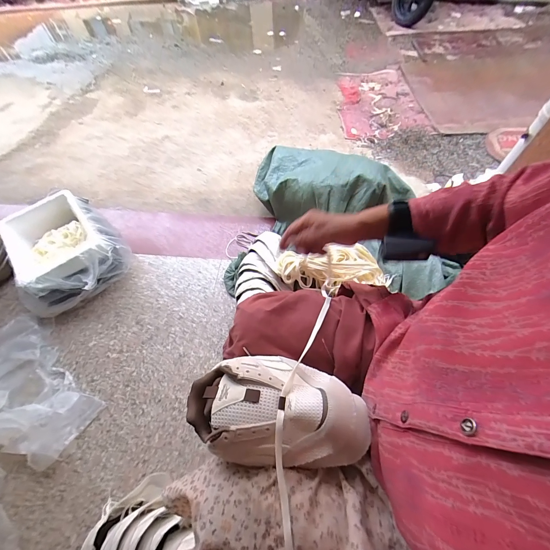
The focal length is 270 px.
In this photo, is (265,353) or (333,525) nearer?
(333,525)

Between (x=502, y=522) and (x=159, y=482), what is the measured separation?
721 mm

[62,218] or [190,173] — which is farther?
[190,173]

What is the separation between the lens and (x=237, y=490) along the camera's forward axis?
326 mm

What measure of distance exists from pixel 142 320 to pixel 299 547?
0.786 meters

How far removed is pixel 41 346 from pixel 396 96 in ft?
8.342

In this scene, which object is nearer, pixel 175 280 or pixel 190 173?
pixel 175 280

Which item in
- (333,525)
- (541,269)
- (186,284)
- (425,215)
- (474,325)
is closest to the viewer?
(541,269)

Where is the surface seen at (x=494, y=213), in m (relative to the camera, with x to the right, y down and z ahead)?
(0.278, -0.078, 0.345)

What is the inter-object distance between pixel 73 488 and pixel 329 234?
877 millimetres

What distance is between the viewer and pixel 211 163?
1.420 meters

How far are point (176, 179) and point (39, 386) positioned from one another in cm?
99.4

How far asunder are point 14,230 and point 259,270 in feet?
3.046

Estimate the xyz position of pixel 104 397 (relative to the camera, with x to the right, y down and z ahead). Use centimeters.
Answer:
(-49.3, 35.4, 78.5)

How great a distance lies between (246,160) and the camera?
4.761 feet

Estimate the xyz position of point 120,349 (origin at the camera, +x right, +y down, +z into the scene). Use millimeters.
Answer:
(-487, 234, 859)

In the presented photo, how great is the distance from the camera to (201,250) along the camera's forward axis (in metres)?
1.058

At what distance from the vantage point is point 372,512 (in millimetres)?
317

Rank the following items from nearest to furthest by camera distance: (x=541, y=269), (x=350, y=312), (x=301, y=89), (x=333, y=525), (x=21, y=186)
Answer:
(x=541, y=269), (x=333, y=525), (x=350, y=312), (x=21, y=186), (x=301, y=89)

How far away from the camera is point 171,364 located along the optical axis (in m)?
0.823

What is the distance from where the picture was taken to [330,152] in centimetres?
97.5

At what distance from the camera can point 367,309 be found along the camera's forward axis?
1.352 ft

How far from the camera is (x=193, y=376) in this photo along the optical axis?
2.615 ft
